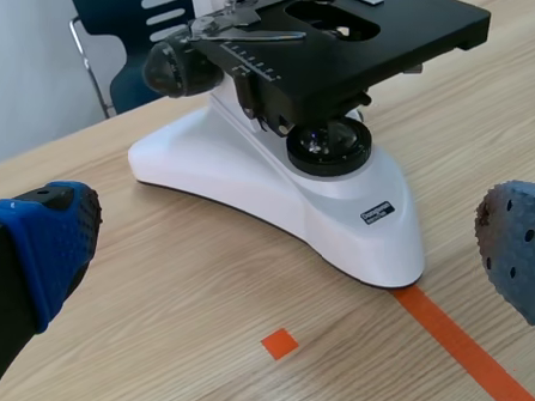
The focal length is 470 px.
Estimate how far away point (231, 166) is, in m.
0.396
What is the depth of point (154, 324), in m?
0.361
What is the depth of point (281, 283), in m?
0.372
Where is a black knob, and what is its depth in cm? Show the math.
Location: (177, 72)
Edge pixels: (156, 45), (198, 94)
Size in the image = sqrt((198 - 156)^2 + (94 - 45)^2) = 65 px
Physical size: about 5.1 cm
Depth = focal length * physical size / size in the image = 470 * 5.1 / 65 = 36.9 cm
